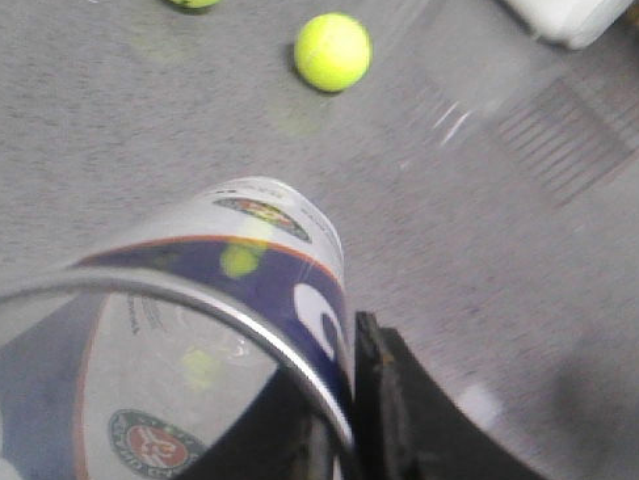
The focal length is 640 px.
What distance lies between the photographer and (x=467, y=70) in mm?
756

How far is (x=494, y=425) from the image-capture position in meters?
0.439

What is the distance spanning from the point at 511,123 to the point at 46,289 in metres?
0.688

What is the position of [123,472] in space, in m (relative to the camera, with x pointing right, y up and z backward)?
(-0.048, -0.057, -0.163)

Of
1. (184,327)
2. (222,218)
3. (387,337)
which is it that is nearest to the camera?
(387,337)

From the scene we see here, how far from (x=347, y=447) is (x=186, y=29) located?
506 mm

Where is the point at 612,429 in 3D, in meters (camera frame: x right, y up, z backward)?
(0.224, -0.145, -0.492)

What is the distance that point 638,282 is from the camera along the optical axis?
25.41 inches

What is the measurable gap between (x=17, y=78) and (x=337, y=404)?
407 mm

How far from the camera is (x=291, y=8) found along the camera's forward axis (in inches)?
25.55

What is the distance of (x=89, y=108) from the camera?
0.442 meters

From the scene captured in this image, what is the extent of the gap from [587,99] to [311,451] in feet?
2.985

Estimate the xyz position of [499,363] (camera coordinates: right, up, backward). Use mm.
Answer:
(134, -92, -478)

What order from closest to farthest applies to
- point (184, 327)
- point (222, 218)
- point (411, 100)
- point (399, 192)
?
point (222, 218)
point (184, 327)
point (399, 192)
point (411, 100)

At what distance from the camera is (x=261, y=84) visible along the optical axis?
0.547 m

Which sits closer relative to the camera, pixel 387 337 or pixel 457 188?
pixel 387 337

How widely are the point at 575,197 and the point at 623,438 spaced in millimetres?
285

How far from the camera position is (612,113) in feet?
2.940

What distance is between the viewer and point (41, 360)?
0.155 m

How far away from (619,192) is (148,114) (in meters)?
0.562

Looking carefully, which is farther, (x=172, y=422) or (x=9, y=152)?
(x=9, y=152)

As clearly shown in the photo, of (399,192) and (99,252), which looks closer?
(99,252)

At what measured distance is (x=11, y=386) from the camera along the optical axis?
0.147 m
